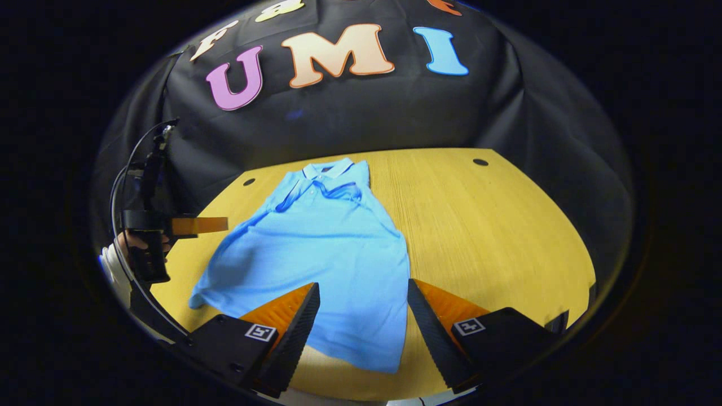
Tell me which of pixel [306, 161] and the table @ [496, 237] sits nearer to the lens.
the table @ [496, 237]

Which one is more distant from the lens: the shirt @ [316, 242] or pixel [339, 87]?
pixel [339, 87]

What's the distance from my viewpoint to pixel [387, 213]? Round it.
roughly 32 cm

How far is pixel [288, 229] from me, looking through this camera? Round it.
roughly 33 cm

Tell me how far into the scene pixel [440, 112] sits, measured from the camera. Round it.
roughly 51 cm

